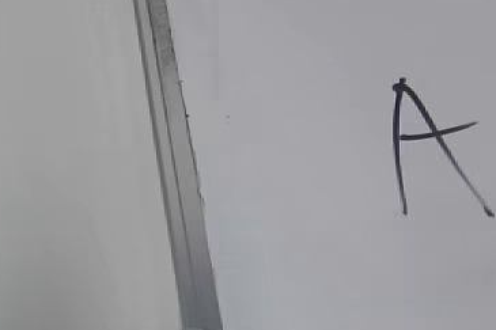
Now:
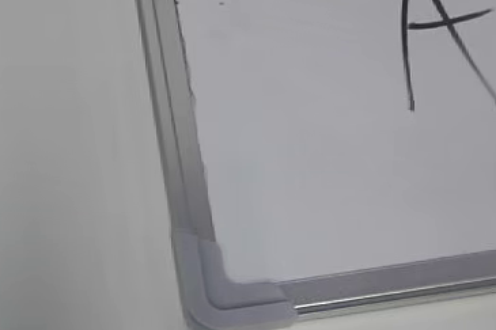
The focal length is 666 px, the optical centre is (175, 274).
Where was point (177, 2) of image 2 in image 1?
[188, 116]
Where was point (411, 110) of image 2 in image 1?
[404, 214]
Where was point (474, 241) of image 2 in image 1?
out of view
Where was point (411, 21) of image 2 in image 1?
[402, 132]
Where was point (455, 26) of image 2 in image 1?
[444, 137]
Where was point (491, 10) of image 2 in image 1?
[476, 122]
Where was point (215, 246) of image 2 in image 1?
out of view
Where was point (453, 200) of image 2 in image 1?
[446, 299]
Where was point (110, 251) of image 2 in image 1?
out of view
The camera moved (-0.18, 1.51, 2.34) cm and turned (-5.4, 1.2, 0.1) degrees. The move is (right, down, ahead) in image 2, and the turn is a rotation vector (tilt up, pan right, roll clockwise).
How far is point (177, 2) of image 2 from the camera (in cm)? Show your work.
In image 1: (188, 116)
Lens distortion: small
With the camera's turn undone = (188, 116) rotated by (5.4, -1.2, -0.1) degrees = (174, 48)
Shift in y = 48 - 2 = 46 px
Pixels from centre = 48 - 274 = -226 px
Depth = (focal length * move down - pixels from centre * move ahead) / shift = (666 * 1.51 - (-226) * 2.34) / 46 = (1005.66 - (-528.84)) / 46 = 1534.5 / 46 = 33.4 cm
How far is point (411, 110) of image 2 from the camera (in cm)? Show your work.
In image 1: (404, 214)
Lens distortion: small
With the camera's turn undone = (404, 214) rotated by (5.4, -1.2, -0.1) degrees = (391, 150)
Shift in y = 150 - 110 = 40 px
Pixels from centre = 150 - 274 = -124 px
Depth = (focal length * move down - pixels from centre * move ahead) / shift = (666 * 1.51 - (-124) * 2.34) / 40 = (1005.66 - (-290.16)) / 40 = 1295.82 / 40 = 32.4 cm
